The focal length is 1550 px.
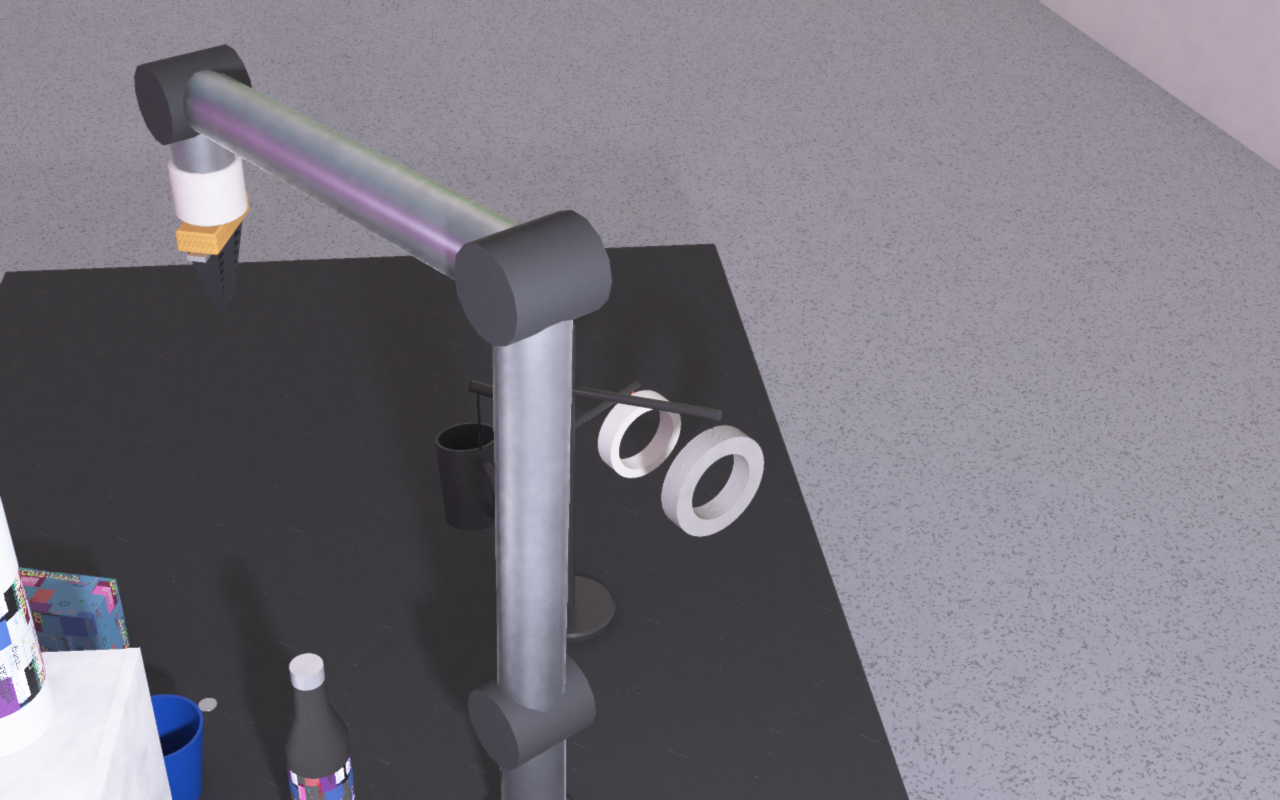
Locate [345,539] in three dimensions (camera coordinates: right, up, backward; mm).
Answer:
(-363, -172, -1910)

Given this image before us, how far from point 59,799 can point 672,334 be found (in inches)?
50.46

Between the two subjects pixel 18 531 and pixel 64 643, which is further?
pixel 18 531

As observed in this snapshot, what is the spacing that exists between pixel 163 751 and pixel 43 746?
1.049ft

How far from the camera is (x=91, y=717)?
1300 mm

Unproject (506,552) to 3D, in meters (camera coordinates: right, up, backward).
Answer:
(-0.110, -0.125, -1.272)

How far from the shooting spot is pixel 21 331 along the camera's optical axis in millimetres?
2289

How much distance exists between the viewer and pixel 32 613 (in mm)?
1649

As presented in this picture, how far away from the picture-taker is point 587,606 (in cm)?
179.9

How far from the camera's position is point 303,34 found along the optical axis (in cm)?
523.8

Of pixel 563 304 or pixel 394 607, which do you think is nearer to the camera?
pixel 563 304

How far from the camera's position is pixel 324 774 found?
56.75 inches

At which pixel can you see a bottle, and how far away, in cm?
[316, 738], 142.4 cm

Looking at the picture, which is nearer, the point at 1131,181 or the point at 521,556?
the point at 521,556

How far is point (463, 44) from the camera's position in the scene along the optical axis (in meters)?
5.199

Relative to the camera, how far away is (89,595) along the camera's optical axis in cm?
167.0

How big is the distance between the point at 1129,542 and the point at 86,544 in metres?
2.043

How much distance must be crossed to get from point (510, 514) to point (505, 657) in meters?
0.165
